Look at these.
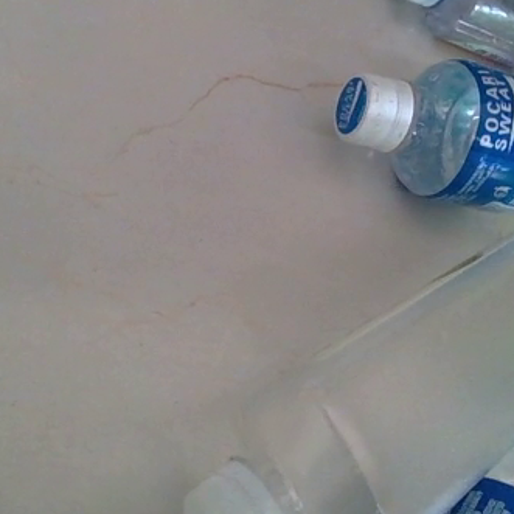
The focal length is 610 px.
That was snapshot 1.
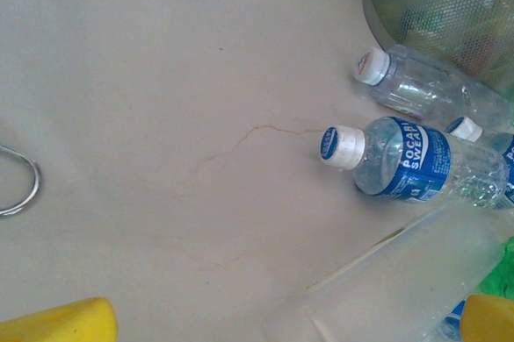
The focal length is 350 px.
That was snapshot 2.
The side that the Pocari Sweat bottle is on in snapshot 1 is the right.
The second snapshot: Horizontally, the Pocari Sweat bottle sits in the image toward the right.
